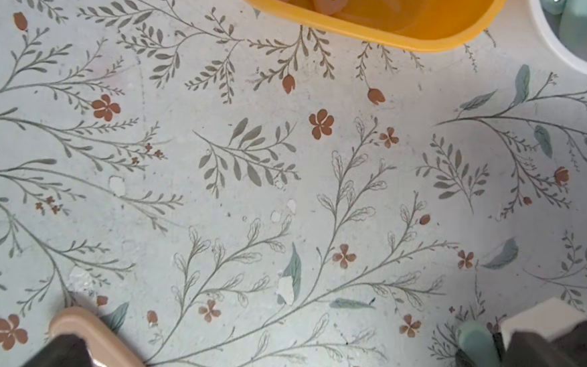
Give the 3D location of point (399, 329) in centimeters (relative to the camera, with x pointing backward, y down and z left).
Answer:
(-30.1, 8.3, -6.7)

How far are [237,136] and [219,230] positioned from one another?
2.10 inches

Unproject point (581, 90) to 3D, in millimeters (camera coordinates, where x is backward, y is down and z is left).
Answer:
(-292, -59, -194)

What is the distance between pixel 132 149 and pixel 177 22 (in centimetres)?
7.3

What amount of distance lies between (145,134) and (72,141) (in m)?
0.04

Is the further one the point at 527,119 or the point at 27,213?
the point at 527,119

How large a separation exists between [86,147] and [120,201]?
3.4 centimetres

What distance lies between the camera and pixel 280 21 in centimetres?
26.2

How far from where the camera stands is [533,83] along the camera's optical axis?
0.942 ft

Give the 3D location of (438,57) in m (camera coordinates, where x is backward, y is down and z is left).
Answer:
(-0.276, -0.076, -0.092)

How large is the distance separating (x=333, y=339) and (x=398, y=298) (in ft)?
0.15

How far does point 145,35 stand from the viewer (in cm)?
25.5

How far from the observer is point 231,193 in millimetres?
275

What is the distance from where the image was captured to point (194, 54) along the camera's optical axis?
260mm

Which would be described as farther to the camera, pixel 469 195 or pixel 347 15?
pixel 469 195

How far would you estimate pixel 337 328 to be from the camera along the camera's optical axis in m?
0.30

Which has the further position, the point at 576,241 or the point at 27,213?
the point at 576,241

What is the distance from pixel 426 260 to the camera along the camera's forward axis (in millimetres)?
296

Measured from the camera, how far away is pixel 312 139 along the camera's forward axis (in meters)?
0.28

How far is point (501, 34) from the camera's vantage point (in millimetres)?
276

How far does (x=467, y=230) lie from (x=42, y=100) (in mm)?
267
